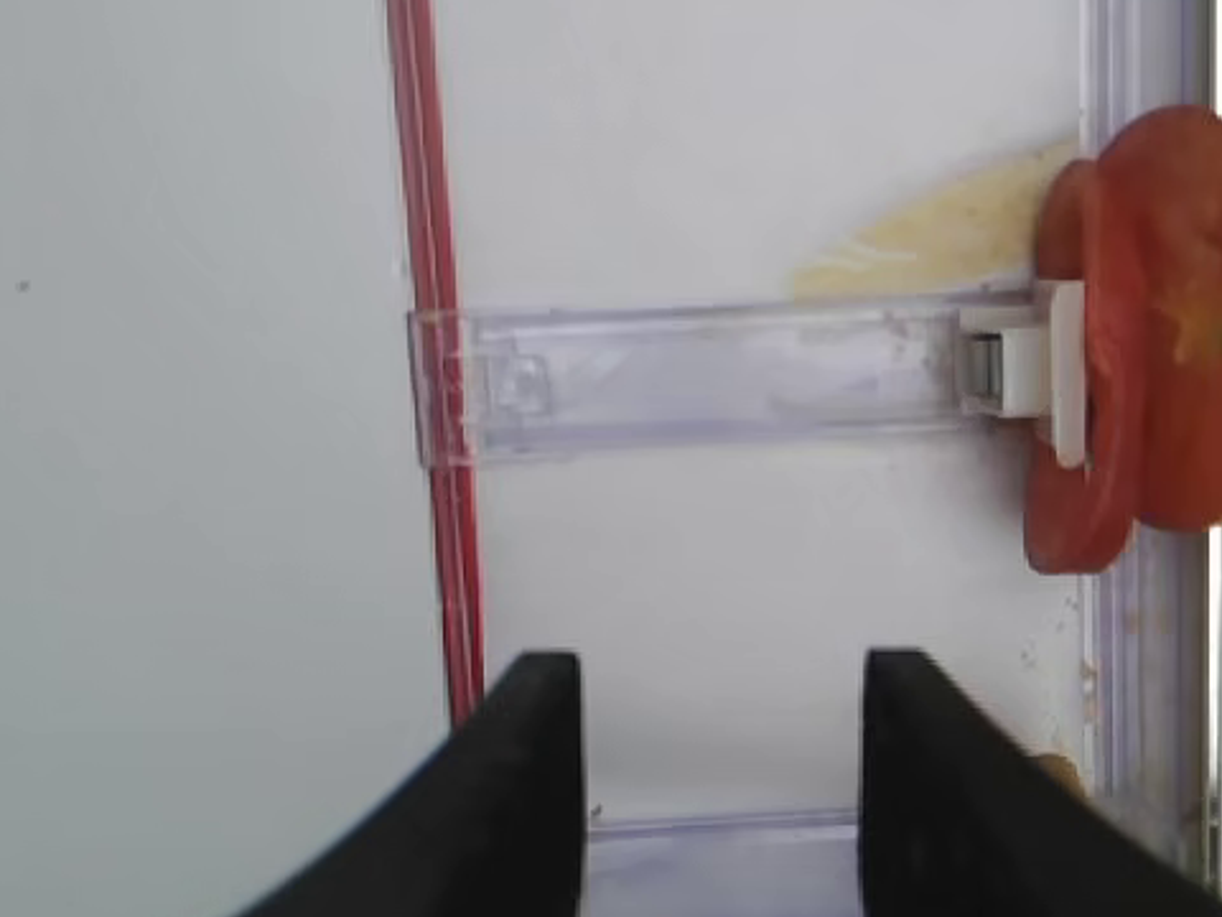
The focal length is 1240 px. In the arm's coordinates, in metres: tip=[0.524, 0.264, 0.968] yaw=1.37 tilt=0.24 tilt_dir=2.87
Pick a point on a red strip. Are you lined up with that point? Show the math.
Red strip: at (411, 16)
Spot straight below the gripper: (699, 457)
Gap right in the image ≈ -0.067 m
Gap up in the image ≈ 0.107 m
Image right, in the arm's axes = (cos(yaw), sin(yaw)) = (cos(1.37), sin(1.37)) = (0.199, 0.980)
Image up, in the arm's axes = (-sin(yaw), cos(yaw)) = (-0.980, 0.199)
Move = gap right × image right + gap up × image up = -0.067 × (0.199, 0.980) + 0.107 × (-0.980, 0.199) = (-0.118, -0.044) m
Goal = tip + move = (0.524, 0.264) + (-0.118, -0.044) = (0.406, 0.220) m
Length of the move = √((-0.118)² + (-0.044)²) = 0.126 m
Lined up (within 0.02 m)? 0.126 ≥ 0.02, so no
